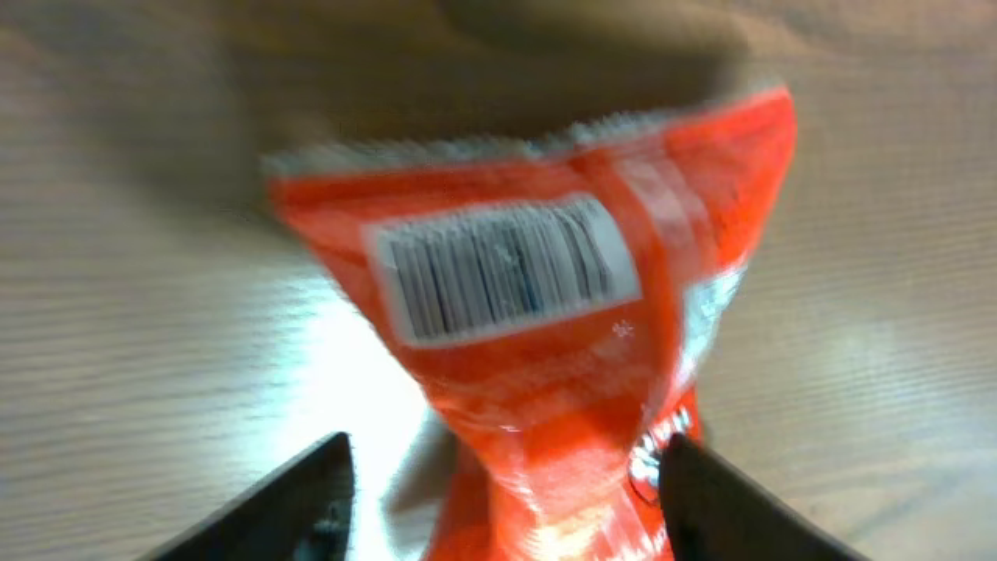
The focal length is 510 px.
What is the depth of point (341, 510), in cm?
8.6
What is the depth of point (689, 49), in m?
0.13
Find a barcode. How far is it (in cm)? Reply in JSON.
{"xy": [503, 270], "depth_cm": 9.4}
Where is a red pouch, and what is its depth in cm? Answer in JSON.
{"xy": [535, 259], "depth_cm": 9.5}
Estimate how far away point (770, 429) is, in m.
0.19
